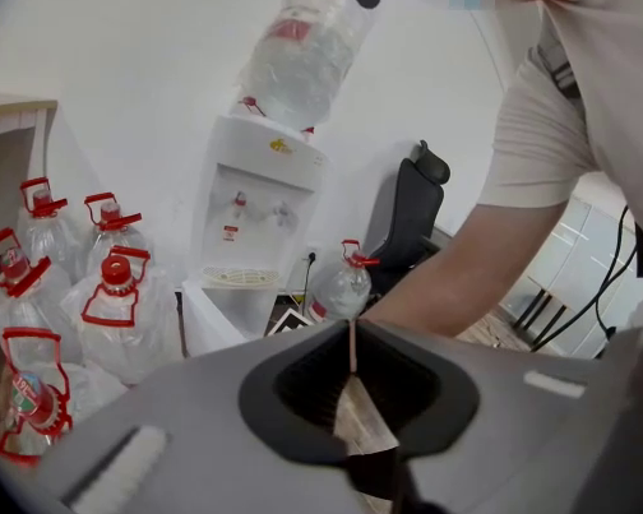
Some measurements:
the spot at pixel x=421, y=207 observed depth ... 97.2 cm
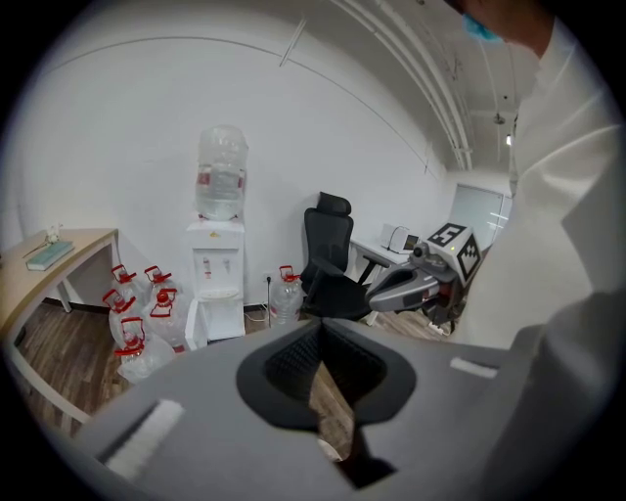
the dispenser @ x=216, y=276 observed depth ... 75.6 cm
